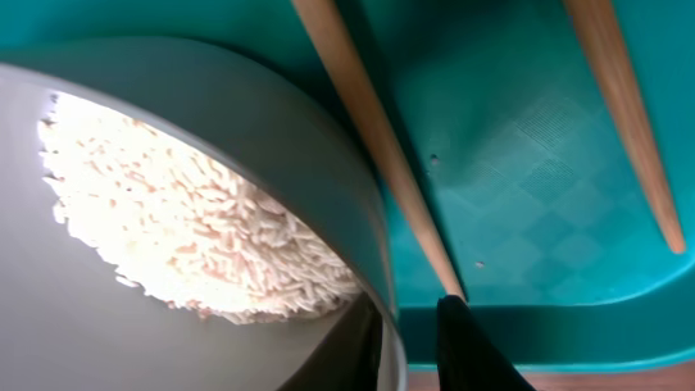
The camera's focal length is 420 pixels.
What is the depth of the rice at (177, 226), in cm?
11.2
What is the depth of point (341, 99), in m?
0.092
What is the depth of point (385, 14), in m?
0.087
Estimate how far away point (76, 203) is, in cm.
11.4
